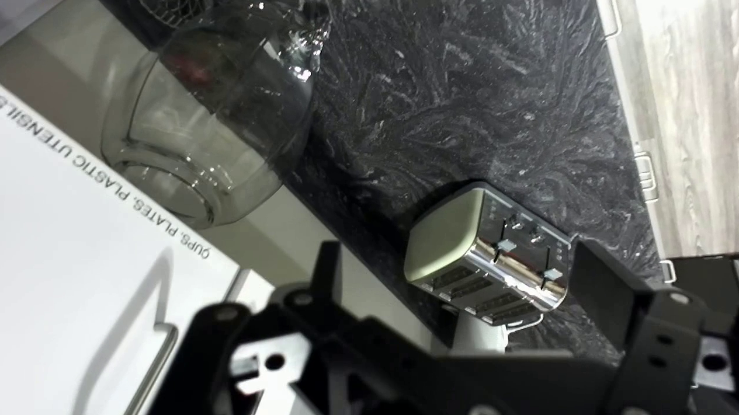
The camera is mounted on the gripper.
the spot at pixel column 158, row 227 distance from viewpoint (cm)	33.9
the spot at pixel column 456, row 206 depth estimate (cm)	93.4
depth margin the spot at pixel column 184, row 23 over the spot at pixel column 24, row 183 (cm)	41.7
